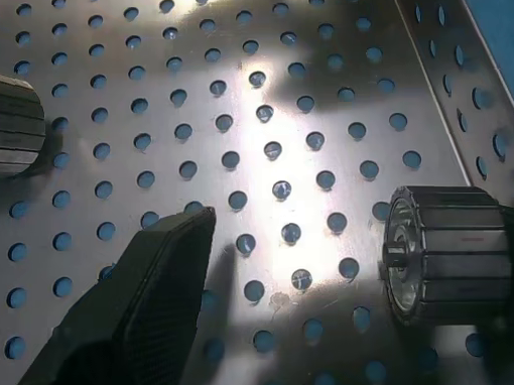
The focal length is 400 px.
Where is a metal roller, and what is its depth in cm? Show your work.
Position in the image: (13, 111)
Edge pixels: (14, 79), (14, 174)
Size in the image = 174 − 79 = 95 px
True size ≈ 3.2 cm
Depth = focal length × true size / size in the image = 400 × 3.2 / 95 = 13.5 cm
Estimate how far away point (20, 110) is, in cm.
12.5
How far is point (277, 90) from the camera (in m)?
0.144
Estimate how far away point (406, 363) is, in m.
0.112
